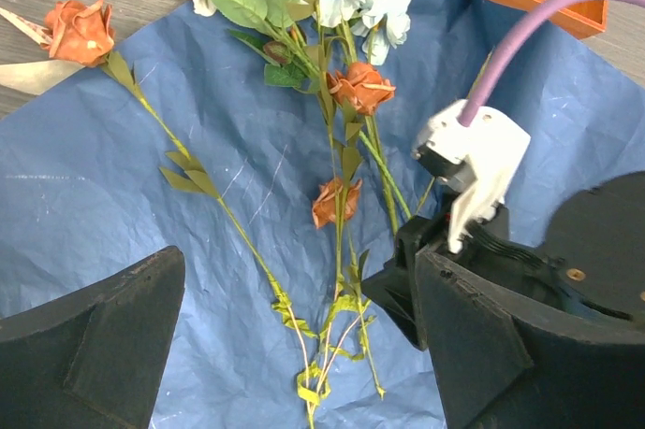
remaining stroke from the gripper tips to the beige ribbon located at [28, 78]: 173 mm
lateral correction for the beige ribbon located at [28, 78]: 196 mm left
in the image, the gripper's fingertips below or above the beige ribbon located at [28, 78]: below
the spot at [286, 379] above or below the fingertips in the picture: below
